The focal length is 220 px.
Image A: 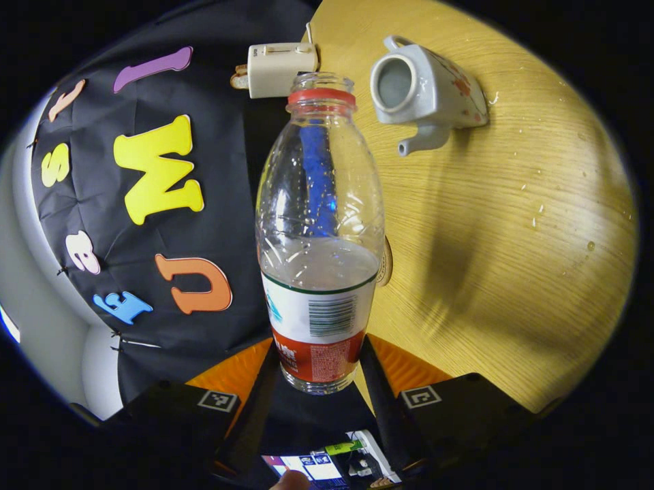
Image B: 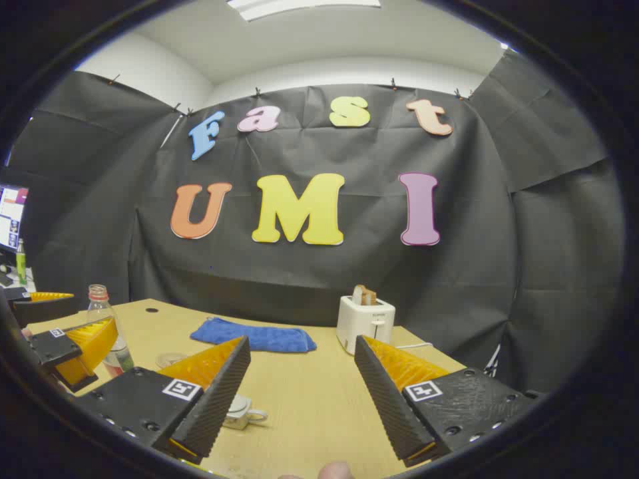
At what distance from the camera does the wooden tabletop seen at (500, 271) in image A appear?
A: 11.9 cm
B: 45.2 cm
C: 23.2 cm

A

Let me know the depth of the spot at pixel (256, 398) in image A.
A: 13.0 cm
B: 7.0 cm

B

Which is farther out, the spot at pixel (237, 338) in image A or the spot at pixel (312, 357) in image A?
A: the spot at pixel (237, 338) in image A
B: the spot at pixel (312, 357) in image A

A

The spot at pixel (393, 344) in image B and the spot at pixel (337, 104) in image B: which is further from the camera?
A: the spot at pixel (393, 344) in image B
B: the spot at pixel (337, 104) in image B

B

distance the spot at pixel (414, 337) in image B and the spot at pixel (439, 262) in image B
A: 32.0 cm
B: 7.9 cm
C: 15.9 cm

A

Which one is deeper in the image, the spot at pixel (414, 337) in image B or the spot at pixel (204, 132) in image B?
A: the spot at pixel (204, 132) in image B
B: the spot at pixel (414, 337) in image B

A

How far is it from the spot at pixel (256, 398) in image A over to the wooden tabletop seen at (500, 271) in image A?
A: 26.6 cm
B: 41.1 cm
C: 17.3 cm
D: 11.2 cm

C

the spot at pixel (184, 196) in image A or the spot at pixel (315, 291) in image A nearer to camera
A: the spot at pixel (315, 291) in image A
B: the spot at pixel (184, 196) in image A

A

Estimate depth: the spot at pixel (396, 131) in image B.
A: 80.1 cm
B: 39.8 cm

A

